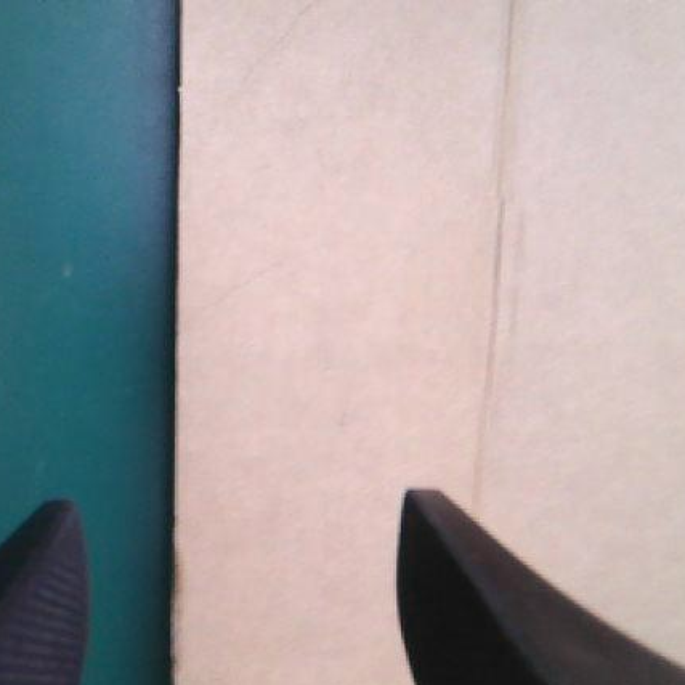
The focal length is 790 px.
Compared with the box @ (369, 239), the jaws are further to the left in the image.
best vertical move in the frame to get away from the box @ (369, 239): down
